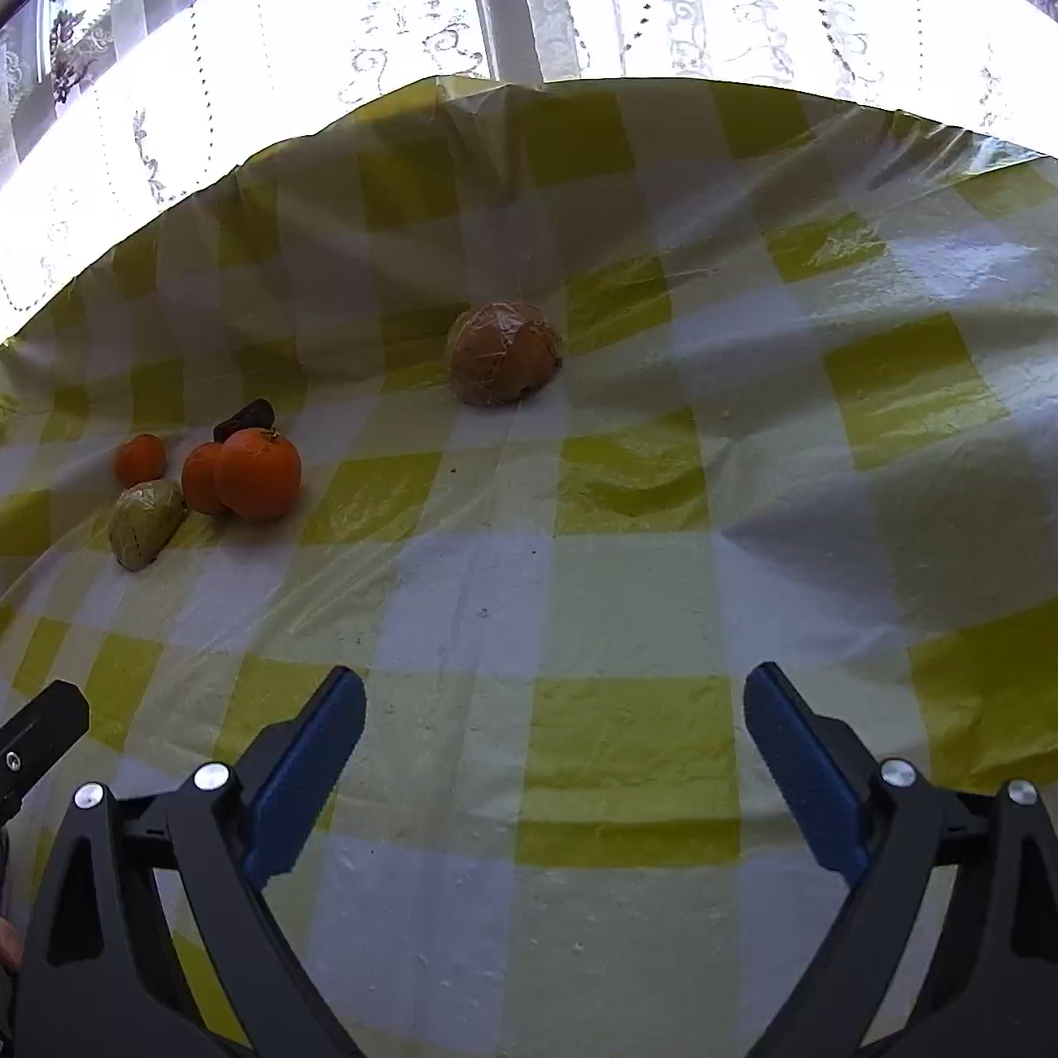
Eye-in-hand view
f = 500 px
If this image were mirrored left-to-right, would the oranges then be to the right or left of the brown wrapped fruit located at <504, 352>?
right
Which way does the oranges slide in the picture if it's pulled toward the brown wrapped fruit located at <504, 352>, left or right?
right
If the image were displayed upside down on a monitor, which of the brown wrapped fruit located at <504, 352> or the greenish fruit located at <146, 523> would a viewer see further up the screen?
the greenish fruit
